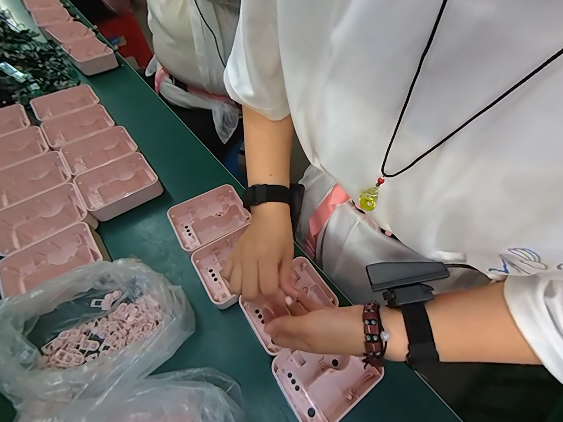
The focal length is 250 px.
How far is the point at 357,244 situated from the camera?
13.56 inches

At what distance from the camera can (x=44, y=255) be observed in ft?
1.361

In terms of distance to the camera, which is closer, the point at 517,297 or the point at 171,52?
the point at 517,297

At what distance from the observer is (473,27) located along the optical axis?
132 mm

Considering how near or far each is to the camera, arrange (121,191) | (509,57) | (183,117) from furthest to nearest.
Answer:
(183,117) > (121,191) > (509,57)

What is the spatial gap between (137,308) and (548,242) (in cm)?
45.4

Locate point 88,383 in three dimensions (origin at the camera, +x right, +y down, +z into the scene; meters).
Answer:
(-0.212, 0.190, 0.281)

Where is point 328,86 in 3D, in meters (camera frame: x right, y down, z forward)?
(0.039, -0.105, 0.215)

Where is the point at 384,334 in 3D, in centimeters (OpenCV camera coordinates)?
(9.3, 11.1, 22.8)

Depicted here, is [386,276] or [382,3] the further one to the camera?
[386,276]

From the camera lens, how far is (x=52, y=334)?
355 millimetres

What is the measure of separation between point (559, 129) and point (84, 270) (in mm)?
482

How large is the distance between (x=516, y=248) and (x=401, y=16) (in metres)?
0.162

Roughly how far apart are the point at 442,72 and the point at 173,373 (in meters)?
0.417

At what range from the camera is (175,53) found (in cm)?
71.9

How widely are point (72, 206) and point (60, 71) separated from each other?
0.486m

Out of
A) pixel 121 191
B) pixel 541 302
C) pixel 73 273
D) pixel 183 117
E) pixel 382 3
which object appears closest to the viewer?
pixel 382 3

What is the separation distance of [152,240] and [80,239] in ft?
0.370

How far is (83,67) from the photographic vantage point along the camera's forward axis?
68.8 centimetres

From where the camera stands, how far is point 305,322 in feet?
0.846

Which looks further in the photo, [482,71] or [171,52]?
[171,52]

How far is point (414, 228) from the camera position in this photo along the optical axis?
0.226 meters

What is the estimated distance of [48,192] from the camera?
45.3 centimetres
